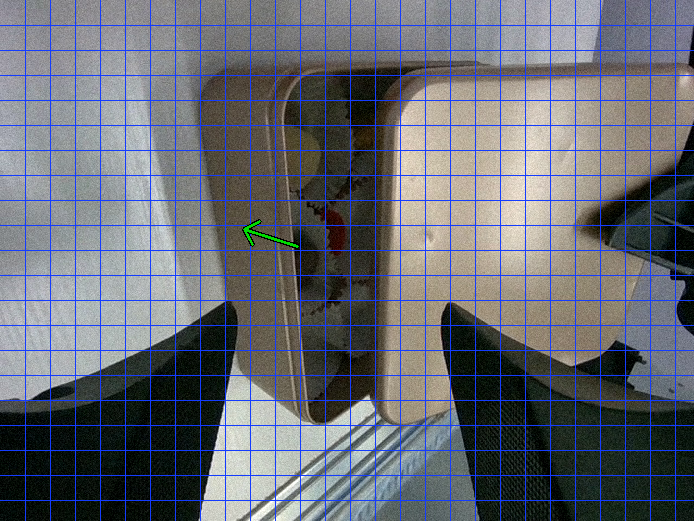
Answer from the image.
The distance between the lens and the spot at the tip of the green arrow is 0.202 m.
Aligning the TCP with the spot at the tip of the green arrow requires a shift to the left.
